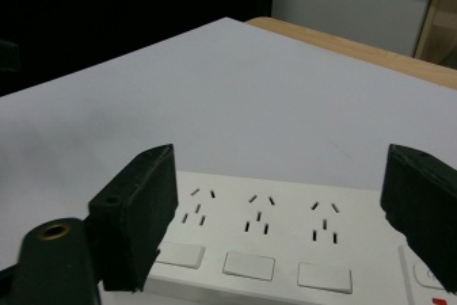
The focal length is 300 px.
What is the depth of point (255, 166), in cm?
27.0
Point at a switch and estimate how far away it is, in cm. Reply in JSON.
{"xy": [320, 277], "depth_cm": 16.6}
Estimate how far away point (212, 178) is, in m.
0.228
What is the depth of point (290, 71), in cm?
40.2
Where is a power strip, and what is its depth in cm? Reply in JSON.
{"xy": [271, 241], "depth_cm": 18.4}
